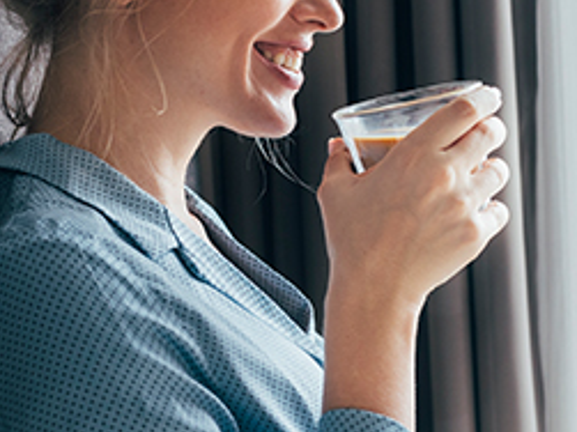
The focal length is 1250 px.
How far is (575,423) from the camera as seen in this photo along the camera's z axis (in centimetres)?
196

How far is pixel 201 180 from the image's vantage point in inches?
80.3

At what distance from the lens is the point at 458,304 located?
74.7 inches

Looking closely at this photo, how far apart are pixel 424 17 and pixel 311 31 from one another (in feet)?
2.60

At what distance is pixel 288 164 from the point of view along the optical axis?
199 cm

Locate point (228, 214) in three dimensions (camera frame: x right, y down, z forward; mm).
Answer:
(-90, -1, 2032)

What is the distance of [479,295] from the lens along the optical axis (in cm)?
190

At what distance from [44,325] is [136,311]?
0.06 metres

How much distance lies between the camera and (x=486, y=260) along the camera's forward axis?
189 centimetres

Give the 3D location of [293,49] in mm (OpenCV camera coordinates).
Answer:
(6, -147, 1144)

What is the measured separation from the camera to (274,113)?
1133 millimetres

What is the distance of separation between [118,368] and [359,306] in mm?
176

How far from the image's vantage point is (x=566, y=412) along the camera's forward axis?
6.43 ft

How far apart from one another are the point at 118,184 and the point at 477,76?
3.18 ft

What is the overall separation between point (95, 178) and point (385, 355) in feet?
0.95

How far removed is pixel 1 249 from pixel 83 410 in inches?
5.8

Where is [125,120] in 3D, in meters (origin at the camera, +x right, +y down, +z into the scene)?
(-0.13, -0.08, 1.11)

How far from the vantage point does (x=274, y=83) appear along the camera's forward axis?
3.71 feet
